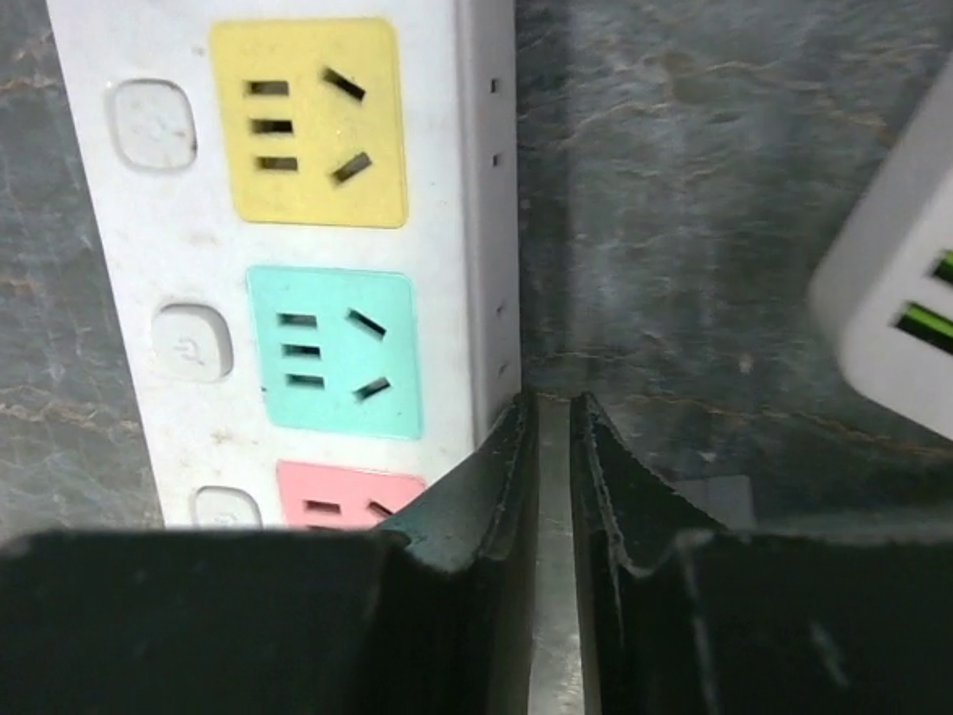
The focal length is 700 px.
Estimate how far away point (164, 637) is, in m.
0.032
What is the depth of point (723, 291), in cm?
14.6
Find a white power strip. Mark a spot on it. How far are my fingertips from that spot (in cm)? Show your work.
Where the fingertips would meet: at (553, 406), depth ≈ 15.0 cm
White power strip: at (289, 73), depth ≈ 11.5 cm
Ahead = object depth − fingertip depth = 11.5 − 15.0 = -3.5 cm
Right of the fingertips ≈ -4.3 cm
Down from the fingertips ≈ -5.9 cm
Distance = √(ahead² + right² + down²) = √((-3.5)² + (-4.3)² + (-5.9)²) = 8.1 cm
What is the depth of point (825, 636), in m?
0.032
